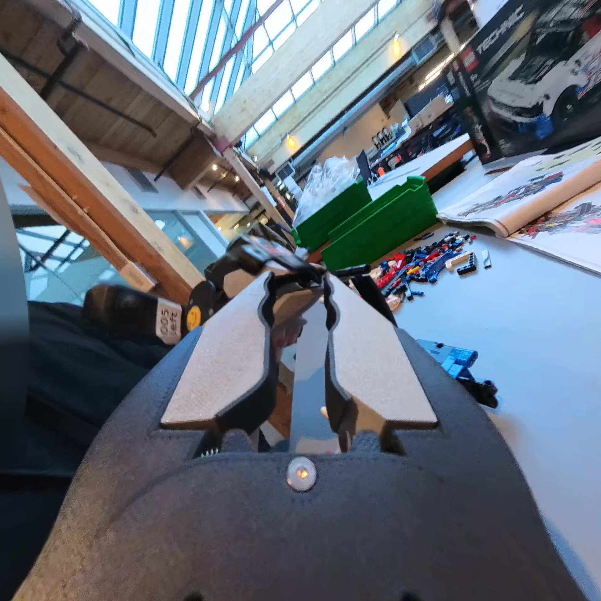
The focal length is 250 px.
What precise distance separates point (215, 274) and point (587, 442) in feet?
0.95

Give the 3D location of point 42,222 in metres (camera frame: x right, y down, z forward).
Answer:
(-2.871, -0.871, 2.802)

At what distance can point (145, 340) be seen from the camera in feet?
0.70

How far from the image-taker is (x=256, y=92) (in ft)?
15.41

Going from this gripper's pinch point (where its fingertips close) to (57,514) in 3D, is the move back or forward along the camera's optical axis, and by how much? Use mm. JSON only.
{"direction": "forward", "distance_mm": 64}

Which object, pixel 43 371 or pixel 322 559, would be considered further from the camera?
pixel 43 371

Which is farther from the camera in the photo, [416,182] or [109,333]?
[416,182]

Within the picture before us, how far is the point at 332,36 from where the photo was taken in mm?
4414

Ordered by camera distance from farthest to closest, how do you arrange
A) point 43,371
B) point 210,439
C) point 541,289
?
point 43,371 > point 541,289 > point 210,439

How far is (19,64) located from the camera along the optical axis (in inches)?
85.89

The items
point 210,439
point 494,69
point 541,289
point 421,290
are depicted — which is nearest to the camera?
point 210,439

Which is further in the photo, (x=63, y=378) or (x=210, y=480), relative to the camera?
(x=63, y=378)

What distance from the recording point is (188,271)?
1.07m

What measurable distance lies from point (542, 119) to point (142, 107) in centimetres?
464.4

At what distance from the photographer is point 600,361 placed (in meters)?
0.18

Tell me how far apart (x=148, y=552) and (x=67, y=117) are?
4475 mm

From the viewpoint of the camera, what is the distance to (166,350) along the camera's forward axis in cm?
42.2

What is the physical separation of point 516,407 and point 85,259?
421.9 cm

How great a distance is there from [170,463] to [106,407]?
350 mm

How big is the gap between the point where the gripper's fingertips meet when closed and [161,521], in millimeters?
123

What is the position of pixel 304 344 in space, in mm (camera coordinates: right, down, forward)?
(9, 91, 525)

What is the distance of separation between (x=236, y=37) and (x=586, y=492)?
6.49 metres

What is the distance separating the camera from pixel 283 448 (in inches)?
12.90

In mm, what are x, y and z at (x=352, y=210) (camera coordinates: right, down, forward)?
(179, -307, 859)

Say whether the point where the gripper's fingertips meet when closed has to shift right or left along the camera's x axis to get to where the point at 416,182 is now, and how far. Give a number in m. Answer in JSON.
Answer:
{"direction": "right", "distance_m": 0.292}

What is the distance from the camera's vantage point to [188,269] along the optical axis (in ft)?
3.52

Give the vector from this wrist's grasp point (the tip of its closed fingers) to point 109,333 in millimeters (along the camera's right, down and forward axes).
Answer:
(-141, 39, 34)
